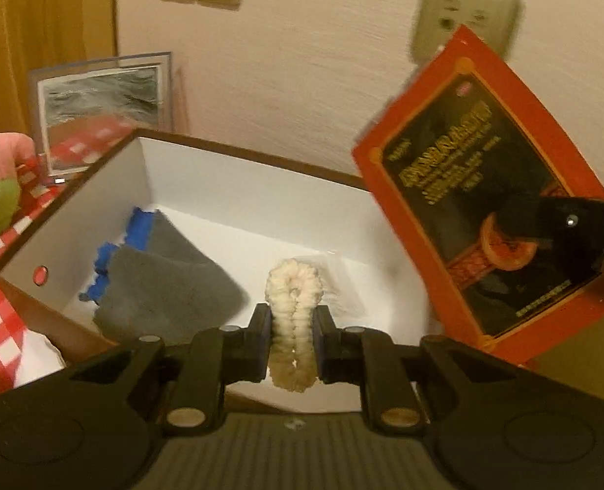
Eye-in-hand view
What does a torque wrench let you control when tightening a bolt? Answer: It lets you control how much turning force is applied to the bolt.
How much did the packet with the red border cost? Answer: The photo can't tell us what the packet cost.
Depth to the cream fuzzy scrunchie seen at x=294, y=306, please. Reply in plain English. Answer: Around 150 millimetres.
What is the Euclidean distance between the cream fuzzy scrunchie seen at x=294, y=306 and the thin red-and-black packet seen at x=490, y=218? Reply in plain English. Answer: Best guess: 104 millimetres.
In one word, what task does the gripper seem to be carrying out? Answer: Packing
How far does the gray cloth seen at x=171, y=287 lie from the point of view of this shot? Reply in plain English. Answer: 325 millimetres from the camera.
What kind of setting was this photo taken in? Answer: Indoors, beside a pale wall
What's the depth of the thin red-and-black packet seen at x=490, y=218 in this frame? Reply in plain English. Answer: Maybe 164 millimetres.
